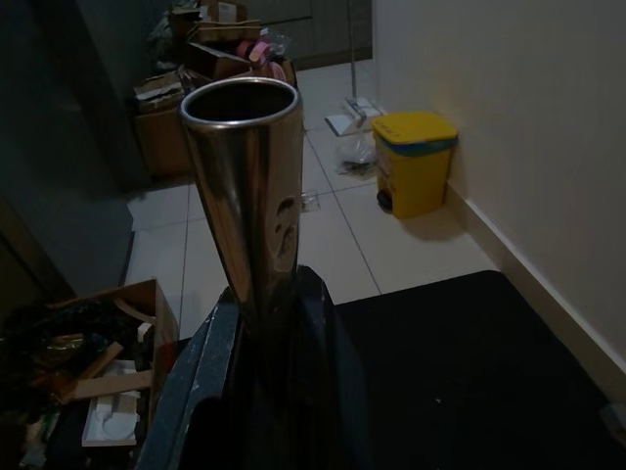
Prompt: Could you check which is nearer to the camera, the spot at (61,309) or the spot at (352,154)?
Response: It looks like the spot at (61,309) is nearer.

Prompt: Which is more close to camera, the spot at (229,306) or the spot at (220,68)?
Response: Looks like the spot at (229,306).

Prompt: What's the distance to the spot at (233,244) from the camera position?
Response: Looks like 6.4 centimeters.

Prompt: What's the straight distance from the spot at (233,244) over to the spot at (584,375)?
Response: Straight line: 98.2 centimeters.

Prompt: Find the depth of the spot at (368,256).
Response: Roughly 116.9 centimeters from the viewpoint.

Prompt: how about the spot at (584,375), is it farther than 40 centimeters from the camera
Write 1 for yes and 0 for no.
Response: 1

